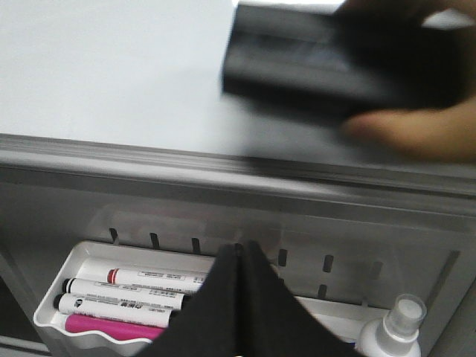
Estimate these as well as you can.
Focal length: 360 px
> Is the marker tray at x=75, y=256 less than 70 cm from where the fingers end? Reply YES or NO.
YES.
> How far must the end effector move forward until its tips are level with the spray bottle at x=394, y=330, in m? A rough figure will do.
0.11 m.
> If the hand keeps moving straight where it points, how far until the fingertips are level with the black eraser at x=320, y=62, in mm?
63 mm.
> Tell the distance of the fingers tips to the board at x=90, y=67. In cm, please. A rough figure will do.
19 cm.
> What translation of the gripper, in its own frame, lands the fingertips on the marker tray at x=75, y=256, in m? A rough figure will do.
Left: 0.15 m, then down: 0.13 m, then forward: 0.20 m.
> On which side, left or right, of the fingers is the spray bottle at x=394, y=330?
Right.
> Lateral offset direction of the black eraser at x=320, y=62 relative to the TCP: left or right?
Right.
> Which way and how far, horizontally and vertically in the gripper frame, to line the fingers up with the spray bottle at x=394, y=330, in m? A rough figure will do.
Right: 0.11 m, then down: 0.13 m.
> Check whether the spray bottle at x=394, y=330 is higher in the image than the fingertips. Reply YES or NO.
NO.
